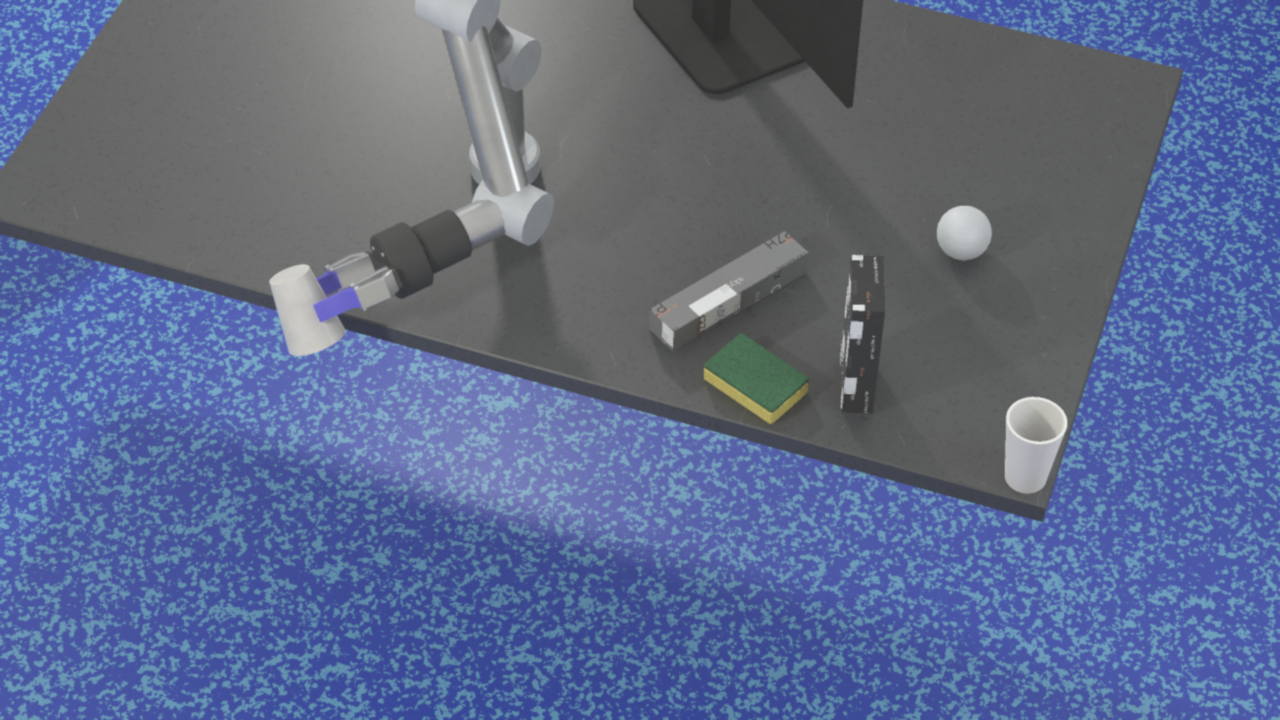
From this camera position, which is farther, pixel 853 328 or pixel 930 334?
pixel 930 334

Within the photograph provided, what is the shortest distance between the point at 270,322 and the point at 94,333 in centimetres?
27.6

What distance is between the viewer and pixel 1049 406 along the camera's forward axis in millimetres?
2975

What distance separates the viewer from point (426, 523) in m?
3.923

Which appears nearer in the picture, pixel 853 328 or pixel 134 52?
pixel 853 328

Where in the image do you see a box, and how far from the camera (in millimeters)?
(862, 333), 2985 millimeters

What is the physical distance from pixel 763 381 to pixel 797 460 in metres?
0.935

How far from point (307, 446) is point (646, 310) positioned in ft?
3.240

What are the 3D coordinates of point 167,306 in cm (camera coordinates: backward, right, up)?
(-419.9, -75.1, 8.5)

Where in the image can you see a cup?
(1032,442)

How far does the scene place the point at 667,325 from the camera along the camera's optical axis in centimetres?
312.9

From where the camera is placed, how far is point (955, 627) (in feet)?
12.503

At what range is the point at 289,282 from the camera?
3013mm

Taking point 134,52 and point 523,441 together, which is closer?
point 134,52

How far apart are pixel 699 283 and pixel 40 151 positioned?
2.858ft

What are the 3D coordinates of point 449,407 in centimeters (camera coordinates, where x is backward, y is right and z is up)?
(-406.9, -29.3, -7.3)

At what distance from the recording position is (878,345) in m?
3.000

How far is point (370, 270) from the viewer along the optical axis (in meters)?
3.109

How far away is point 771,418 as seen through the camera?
307.0 cm
